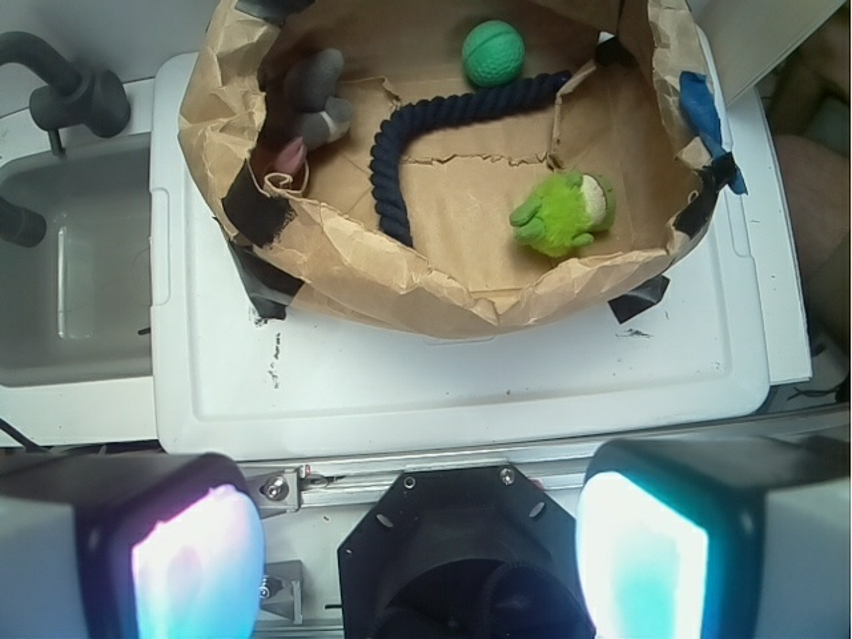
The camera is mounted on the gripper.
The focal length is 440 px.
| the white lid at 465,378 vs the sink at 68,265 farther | the sink |
